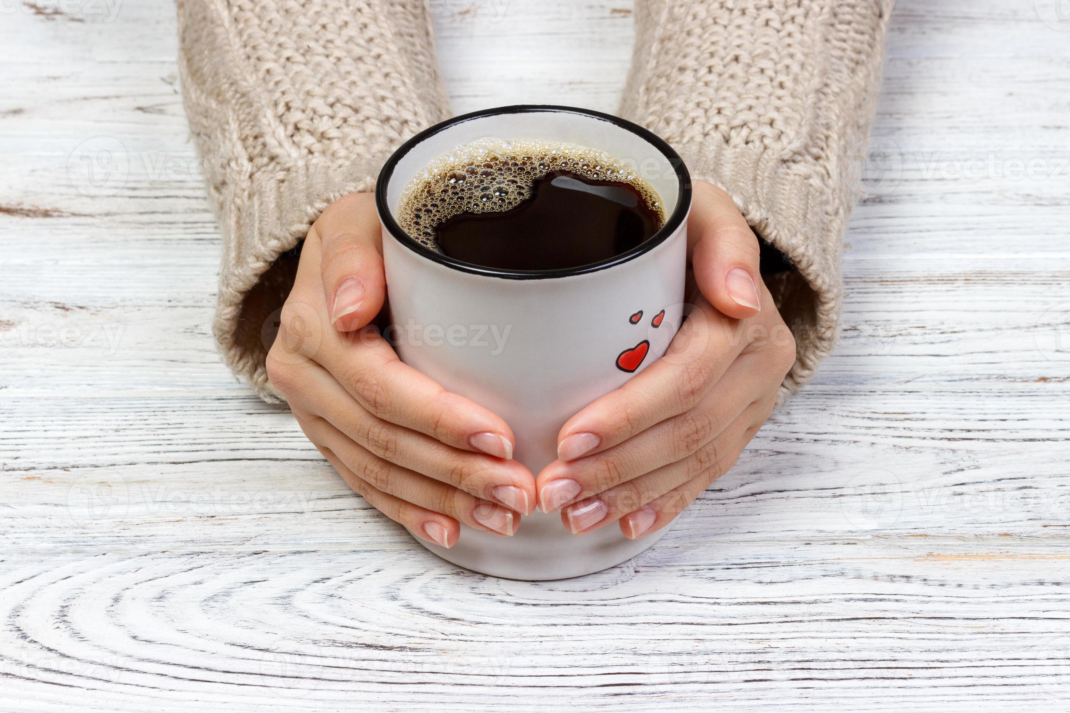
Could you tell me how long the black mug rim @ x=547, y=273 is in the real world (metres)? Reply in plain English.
The true length of the black mug rim @ x=547, y=273, not its pixel size, is 0.086 metres.
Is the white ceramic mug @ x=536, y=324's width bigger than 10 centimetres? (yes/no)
no
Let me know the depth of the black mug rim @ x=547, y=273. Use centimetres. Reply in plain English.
The camera sees the black mug rim @ x=547, y=273 at a depth of 35.8 centimetres.
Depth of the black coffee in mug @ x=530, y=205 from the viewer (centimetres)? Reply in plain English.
The black coffee in mug @ x=530, y=205 is at a depth of 41.0 centimetres.
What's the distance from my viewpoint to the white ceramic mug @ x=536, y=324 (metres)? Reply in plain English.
The white ceramic mug @ x=536, y=324 appears at a camera distance of 0.368 metres.
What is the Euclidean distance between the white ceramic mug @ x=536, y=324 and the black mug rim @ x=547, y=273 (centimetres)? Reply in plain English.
Between the white ceramic mug @ x=536, y=324 and the black mug rim @ x=547, y=273, the distance is 1.7 centimetres.
